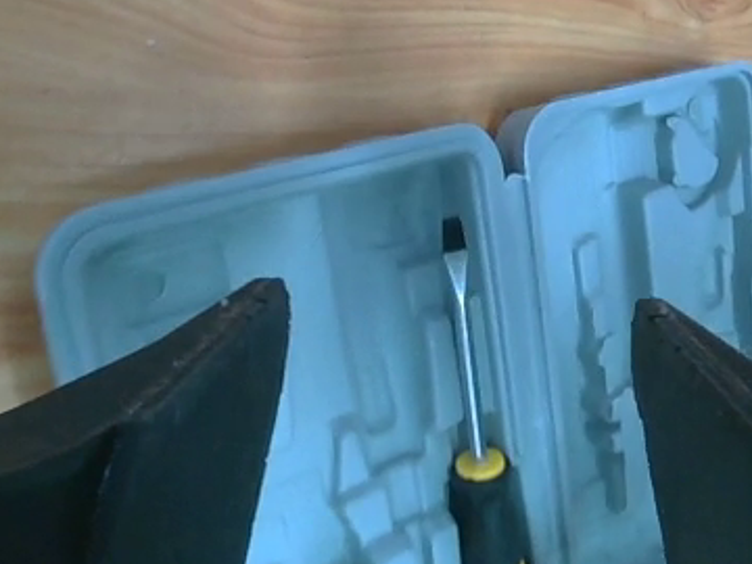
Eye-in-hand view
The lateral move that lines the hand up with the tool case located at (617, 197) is 0.052 m right.
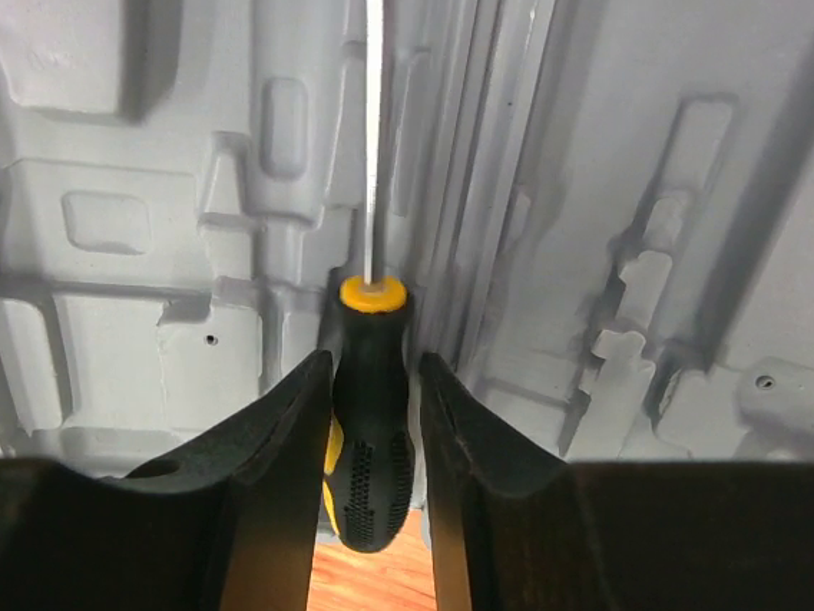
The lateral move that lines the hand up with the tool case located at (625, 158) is 0.058 m right.
